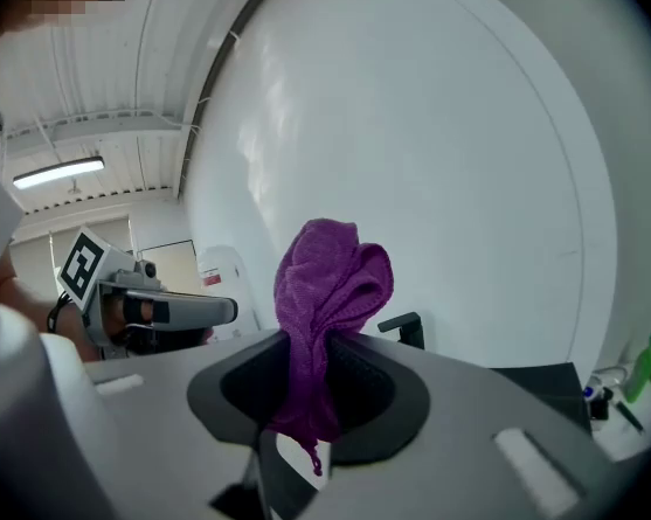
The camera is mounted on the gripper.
Operator: camera to the faucet seen at [403, 325] distance pls
[a] 39.4 centimeters [b] 82.6 centimeters
Robot: [a]
Operator: Where along the depth axis is the cloth seen at [326, 299], counting from the camera?
[a] 10.9 centimeters [b] 23.3 centimeters
Robot: [a]
Operator: In this picture, how far from the camera is point [236, 213]?
[a] 206.6 centimeters [b] 53.9 centimeters [c] 105.5 centimeters
Robot: [c]
Operator: Depth estimate for point [288, 229], please.
[a] 35.4 centimeters [b] 146.3 centimeters [c] 297.6 centimeters [d] 71.9 centimeters
Robot: [d]
Operator: From where this photo was taken, how far away is point [235, 129]?
[a] 84.8 centimeters [b] 120.7 centimeters [c] 59.6 centimeters [d] 41.9 centimeters
Robot: [a]
Operator: What distance separates point [297, 205] from the camera?
[a] 130.0 centimeters [b] 64.5 centimeters
Robot: [b]
